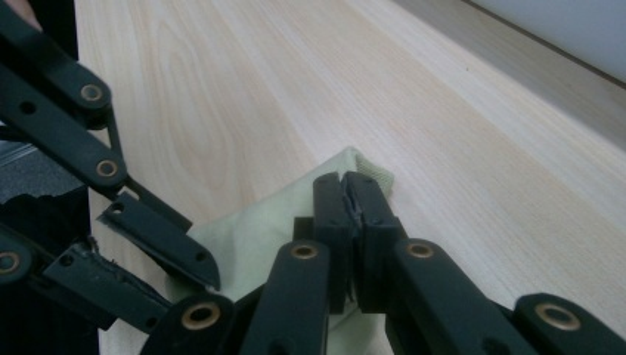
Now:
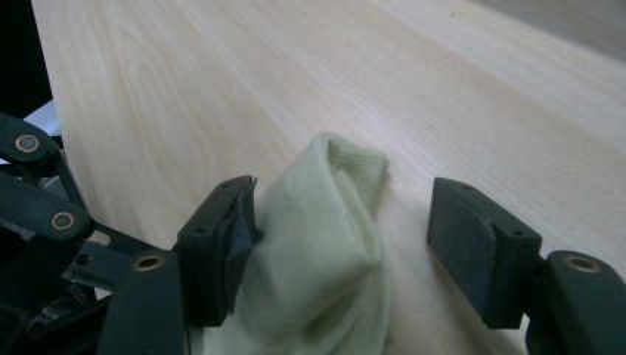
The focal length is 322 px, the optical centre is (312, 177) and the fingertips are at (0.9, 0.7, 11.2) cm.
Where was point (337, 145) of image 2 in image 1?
[359, 160]
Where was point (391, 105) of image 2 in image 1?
[404, 135]
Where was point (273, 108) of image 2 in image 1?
[296, 117]
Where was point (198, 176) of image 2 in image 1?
[215, 165]
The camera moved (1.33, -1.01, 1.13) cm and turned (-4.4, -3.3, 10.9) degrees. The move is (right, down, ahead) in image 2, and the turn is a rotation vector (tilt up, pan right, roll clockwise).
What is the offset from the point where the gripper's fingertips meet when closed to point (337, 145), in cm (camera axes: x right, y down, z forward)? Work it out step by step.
In image 1: (359, 160)
Lens distortion: small
Corrected for the turn = (359, 160) rotated by (4.4, 3.3, -10.9) degrees = (372, 124)
Shift in x = 372 - 337 = 35 px
Pixels from centre = 372 - 312 = 60 px
Depth = (focal length * move right - pixels from centre * move ahead) / shift = (322 * 1.33 - 60 * 1.13) / 35 = (428.26 - 67.8) / 35 = 360.46 / 35 = 10.3 cm
Right of the camera = (x - centre x) * depth / focal length = (337 - 312) * 10.3 / 322 = 0.8 cm
Down from the camera = (y - centre y) * depth / focal length = (145 - 177) * 10.3 / 322 = -1.0 cm
From the fingertips = (right, down, depth) - fingertips = (0.8, -1.0, 10.3) - (0.9, 0.7, 11.2) = (-0.1, -1.7, -0.9) cm
Between the fingers? no
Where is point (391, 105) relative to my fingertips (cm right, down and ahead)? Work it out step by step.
In image 1: (404, 135)
Lens distortion: small
Corrected for the turn = (404, 135) rotated by (4.4, 3.3, -10.9) degrees = (414, 90)
Shift in x = 414 - 391 = 23 px
Pixels from centre = 414 - 312 = 102 px
Depth = (focal length * move right - pixels from centre * move ahead) / shift = (322 * 1.33 - 102 * 1.13) / 23 = (428.26 - 115.26) / 23 = 313 / 23 = 13.6 cm
Right of the camera = (x - centre x) * depth / focal length = (391 - 312) * 13.6 / 322 = 3.3 cm
Down from the camera = (y - centre y) * depth / focal length = (105 - 177) * 13.6 / 322 = -3.0 cm
From the fingertips = (right, down, depth) - fingertips = (3.3, -3.0, 13.6) - (0.9, 0.7, 11.2) = (2.4, -3.7, 2.4) cm
Between the fingers? no
